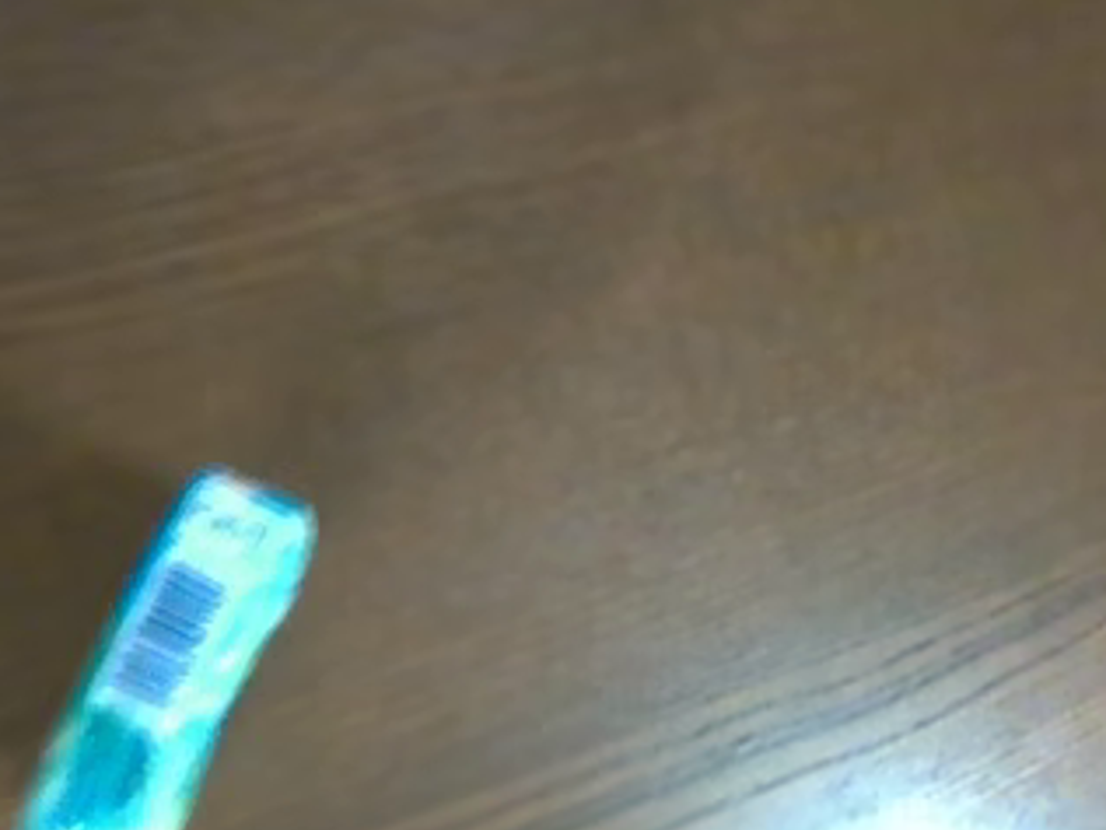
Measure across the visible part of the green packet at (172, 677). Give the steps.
Real size ≈ 2.7 cm
Edges: (102, 643), (228, 705)
Size in the image = √((228 − 102)² + (705 − 643)²) = 140 px
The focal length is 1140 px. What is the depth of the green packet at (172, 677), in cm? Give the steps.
Depth = focal length × real size ÷ size in the image = 1140 × 2.7 ÷ 140 = 22.0 cm
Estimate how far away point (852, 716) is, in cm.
31.5
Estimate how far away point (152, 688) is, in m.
0.205
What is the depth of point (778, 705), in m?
0.308
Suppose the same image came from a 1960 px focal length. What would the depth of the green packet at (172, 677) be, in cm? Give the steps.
Depth = focal length × real size ÷ size in the image = 1960 × 2.7 ÷ 140 = 37.8 cm
